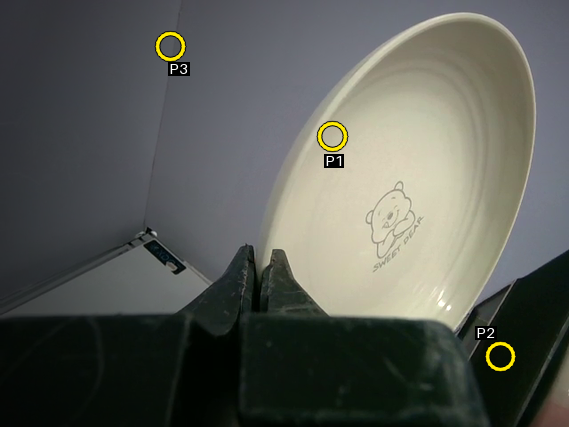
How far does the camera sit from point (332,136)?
About 5.6in.
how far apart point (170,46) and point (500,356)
About 25.0in.
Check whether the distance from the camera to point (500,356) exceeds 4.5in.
Yes.
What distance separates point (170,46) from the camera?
About 23.7in.
